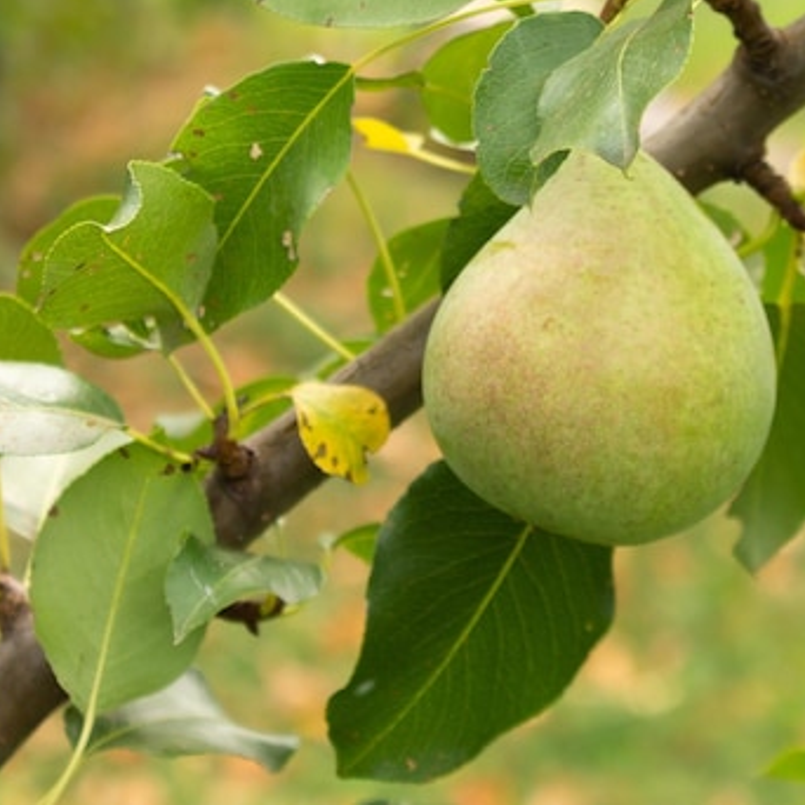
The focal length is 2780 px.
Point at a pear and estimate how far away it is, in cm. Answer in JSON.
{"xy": [601, 358], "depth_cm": 55.6}
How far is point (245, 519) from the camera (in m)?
0.61
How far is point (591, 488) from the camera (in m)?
0.56
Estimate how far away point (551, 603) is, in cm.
64.0
